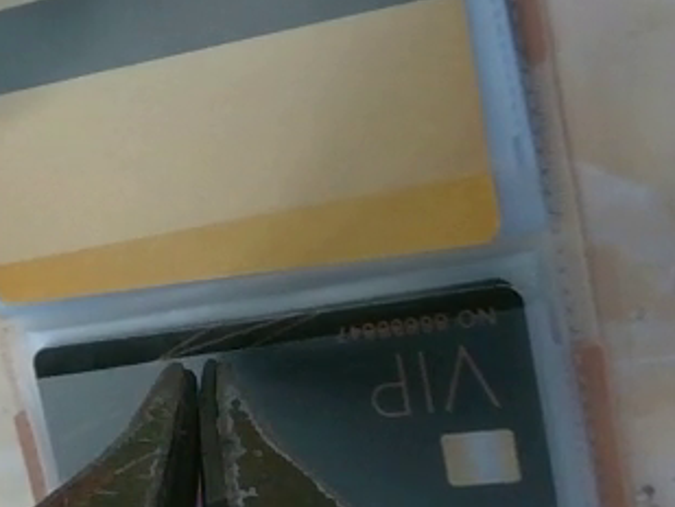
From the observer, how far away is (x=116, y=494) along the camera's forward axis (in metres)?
0.09

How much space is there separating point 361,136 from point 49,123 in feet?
0.17

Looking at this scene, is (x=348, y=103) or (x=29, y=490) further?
(x=29, y=490)

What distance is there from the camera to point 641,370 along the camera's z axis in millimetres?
149

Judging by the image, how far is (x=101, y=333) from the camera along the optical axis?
0.16 m

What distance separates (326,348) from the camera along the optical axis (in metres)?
0.15

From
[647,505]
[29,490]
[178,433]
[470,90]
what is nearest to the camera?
[178,433]

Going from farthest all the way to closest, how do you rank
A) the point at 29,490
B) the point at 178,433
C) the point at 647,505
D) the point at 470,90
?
1. the point at 29,490
2. the point at 647,505
3. the point at 470,90
4. the point at 178,433

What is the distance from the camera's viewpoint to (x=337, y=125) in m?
0.14

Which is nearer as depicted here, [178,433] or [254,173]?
[178,433]

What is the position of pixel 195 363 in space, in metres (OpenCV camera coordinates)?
(-0.024, 0.018, 0.156)

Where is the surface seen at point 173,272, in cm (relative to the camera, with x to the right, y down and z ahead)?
(-2.6, 0.3, 14.9)

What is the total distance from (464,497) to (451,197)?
0.05 meters

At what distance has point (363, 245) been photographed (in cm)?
14.1

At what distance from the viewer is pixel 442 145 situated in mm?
135

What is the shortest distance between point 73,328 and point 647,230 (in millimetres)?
95

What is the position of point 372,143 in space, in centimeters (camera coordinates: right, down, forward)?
(0.5, -1.6, 13.7)

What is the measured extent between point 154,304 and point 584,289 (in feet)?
0.22

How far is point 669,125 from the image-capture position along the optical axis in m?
0.14

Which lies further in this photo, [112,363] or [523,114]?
[112,363]

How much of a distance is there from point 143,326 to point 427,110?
61 millimetres

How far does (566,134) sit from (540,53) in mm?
12

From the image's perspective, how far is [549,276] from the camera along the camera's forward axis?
146 millimetres
